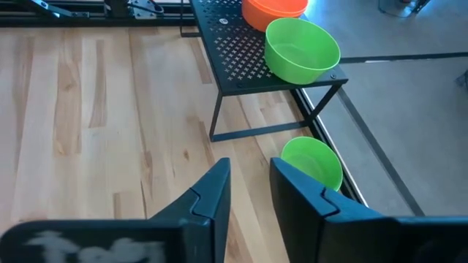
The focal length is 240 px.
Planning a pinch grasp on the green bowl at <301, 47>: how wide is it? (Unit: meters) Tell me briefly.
The green bowl at <301, 47> is approximately 0.12 m in width.
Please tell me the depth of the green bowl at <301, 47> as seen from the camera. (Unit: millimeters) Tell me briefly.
The camera sees the green bowl at <301, 47> at a depth of 411 mm.
